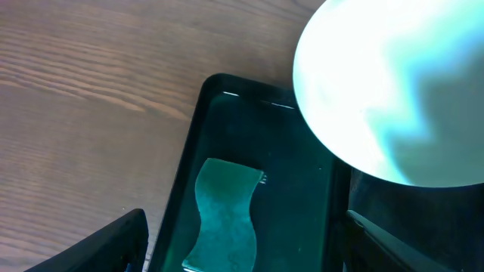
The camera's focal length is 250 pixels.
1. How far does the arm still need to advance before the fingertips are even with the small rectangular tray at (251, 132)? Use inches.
It's 8.5 inches.
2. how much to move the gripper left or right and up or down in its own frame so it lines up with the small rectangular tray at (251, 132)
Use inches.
It's 0.4 inches right and 2.5 inches down in the gripper's frame.
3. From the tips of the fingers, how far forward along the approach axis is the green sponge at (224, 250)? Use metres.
Approx. 0.100 metres.
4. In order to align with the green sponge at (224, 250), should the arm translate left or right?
From what I can see, left.
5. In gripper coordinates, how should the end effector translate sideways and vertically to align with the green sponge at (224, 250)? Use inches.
The alignment correction needed for the green sponge at (224, 250) in the gripper's frame is 0.8 inches left and 5.5 inches down.
